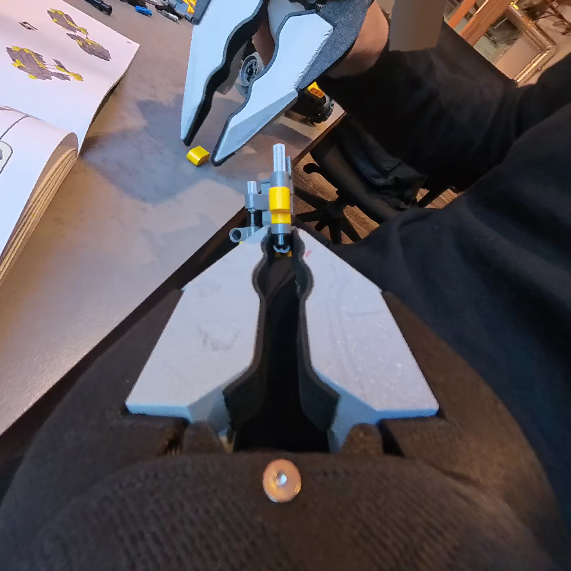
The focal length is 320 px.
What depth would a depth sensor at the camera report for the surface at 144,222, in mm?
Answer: 142 millimetres
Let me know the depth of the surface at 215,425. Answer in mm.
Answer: 72 millimetres
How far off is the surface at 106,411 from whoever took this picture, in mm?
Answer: 65 millimetres
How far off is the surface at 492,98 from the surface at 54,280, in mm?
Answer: 404 millimetres
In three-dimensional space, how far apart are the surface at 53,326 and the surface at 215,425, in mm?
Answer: 65 millimetres
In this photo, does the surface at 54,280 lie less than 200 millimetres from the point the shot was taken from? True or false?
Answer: true
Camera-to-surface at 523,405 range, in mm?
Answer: 125 millimetres
